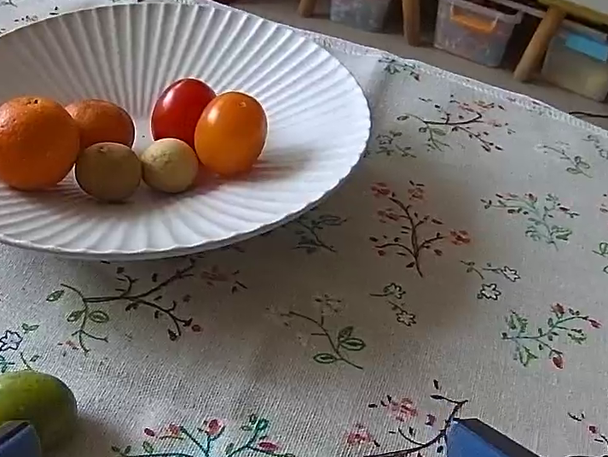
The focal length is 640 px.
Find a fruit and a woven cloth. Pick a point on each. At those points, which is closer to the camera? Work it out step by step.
Fruit: pixel (32, 142), depth ≈ 23.7 cm
Woven cloth: pixel (511, 265), depth ≈ 27.2 cm
Depths: 23.7 < 27.2
Closer to the camera: fruit
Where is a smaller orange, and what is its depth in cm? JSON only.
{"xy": [103, 122], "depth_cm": 27.0}
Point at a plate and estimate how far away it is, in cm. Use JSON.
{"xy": [118, 53], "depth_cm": 33.0}
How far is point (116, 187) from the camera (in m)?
0.258
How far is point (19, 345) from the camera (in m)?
0.224
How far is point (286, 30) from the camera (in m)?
0.324
